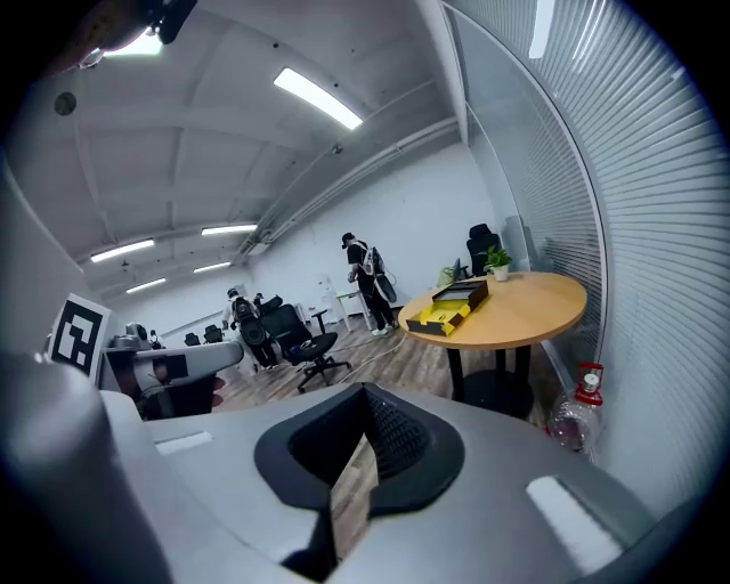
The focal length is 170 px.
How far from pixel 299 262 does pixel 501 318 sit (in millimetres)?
5044

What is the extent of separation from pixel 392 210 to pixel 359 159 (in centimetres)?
128.4

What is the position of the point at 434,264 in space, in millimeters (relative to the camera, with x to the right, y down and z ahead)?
(1237, -524, 2975)

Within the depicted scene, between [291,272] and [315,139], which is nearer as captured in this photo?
[315,139]

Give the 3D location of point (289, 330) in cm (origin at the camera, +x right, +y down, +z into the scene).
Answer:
(-95.4, 46.5, 202.1)

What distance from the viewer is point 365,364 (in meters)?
1.951

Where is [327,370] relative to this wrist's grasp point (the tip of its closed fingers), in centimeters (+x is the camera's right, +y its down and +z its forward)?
(-47.1, 92.7, 194.7)

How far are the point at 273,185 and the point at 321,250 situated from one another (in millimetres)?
1981

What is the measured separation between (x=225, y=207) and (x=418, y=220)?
4429 millimetres

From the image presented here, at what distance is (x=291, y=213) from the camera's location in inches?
163.42

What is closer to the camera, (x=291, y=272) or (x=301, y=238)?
(x=301, y=238)

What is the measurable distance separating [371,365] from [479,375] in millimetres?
1134

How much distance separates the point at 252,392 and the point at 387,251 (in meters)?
3.332

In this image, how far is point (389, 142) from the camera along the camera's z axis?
2.543 m

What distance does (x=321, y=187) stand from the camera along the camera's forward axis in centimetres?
361.0

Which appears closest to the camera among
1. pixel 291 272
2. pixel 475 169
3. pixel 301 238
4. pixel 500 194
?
pixel 500 194

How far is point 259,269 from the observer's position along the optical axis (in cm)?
638.8

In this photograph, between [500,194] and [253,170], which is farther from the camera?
[253,170]

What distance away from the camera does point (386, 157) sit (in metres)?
2.407

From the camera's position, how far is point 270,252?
555.5 centimetres

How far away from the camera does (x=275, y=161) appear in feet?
9.011

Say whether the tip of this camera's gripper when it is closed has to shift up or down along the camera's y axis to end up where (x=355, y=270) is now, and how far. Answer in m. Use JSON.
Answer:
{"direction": "up", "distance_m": 0.375}

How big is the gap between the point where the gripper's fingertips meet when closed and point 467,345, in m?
0.527

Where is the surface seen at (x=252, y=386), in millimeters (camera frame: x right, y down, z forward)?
(-1729, 1427, 2172)

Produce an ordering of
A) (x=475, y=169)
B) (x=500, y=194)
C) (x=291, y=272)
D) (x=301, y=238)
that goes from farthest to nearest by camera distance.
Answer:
(x=291, y=272) > (x=301, y=238) > (x=475, y=169) > (x=500, y=194)

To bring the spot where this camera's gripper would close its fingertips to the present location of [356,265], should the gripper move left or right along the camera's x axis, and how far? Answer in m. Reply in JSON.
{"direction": "left", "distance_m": 0.126}

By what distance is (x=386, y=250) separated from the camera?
11.112 ft
